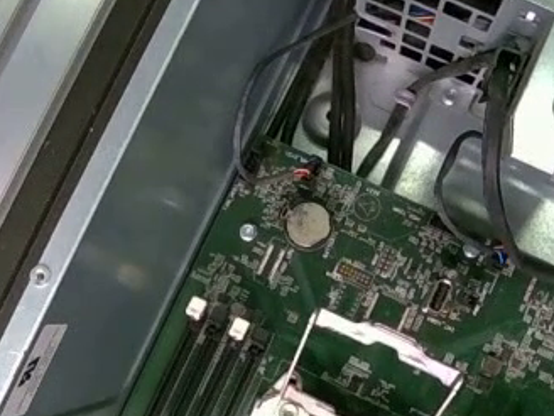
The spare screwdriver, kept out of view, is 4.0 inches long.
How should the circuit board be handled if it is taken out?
By its edges, avoiding static.
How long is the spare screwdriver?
4.0 inches
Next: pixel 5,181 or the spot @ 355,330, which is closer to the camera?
The spot @ 355,330 is in front.
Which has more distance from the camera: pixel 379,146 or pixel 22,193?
Pixel 379,146, by depth.
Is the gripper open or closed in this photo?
Can't tell; no gripper is visible.
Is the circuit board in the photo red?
No, it's green.
